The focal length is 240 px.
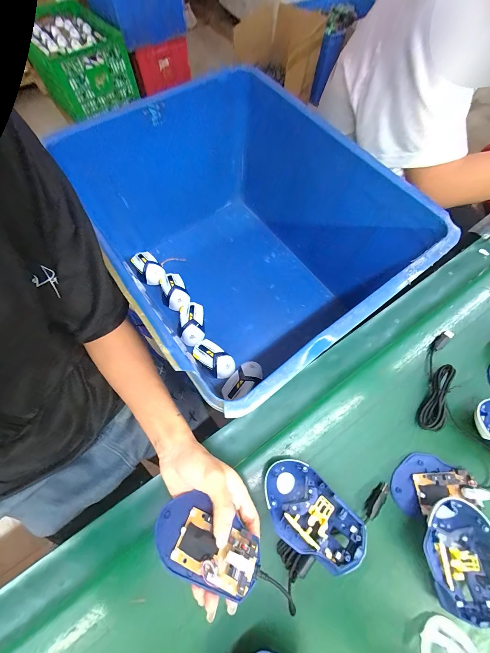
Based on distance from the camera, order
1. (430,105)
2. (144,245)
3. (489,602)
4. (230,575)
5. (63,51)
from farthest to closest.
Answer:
(63,51)
(144,245)
(430,105)
(489,602)
(230,575)

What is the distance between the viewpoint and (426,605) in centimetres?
27.7

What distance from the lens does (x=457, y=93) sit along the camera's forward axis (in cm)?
36.5

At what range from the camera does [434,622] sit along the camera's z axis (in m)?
0.270

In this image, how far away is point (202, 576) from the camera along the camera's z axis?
0.234 metres

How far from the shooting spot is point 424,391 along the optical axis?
369 mm

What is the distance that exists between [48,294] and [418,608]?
536 mm

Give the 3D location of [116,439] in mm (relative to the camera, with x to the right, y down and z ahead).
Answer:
(-224, 198, 427)

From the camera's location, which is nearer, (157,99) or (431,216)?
(431,216)

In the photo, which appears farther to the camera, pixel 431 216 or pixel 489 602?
pixel 431 216

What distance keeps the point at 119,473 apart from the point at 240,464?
231mm

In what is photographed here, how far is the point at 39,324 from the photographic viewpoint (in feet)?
0.856

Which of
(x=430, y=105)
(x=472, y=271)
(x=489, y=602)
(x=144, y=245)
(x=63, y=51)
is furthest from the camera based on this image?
(x=63, y=51)

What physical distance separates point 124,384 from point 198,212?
23.59 inches

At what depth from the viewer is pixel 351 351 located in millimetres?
387

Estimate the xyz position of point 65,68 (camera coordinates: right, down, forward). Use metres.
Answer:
(-0.970, -1.391, 1.315)

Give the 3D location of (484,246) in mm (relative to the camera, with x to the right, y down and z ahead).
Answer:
(462, -155, 471)

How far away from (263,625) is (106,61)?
224.2 cm

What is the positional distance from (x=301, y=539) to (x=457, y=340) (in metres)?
0.372

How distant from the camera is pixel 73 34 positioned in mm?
1367

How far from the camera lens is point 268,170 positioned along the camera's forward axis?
0.682 metres

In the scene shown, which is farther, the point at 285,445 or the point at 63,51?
the point at 63,51

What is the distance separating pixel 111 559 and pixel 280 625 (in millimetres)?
208
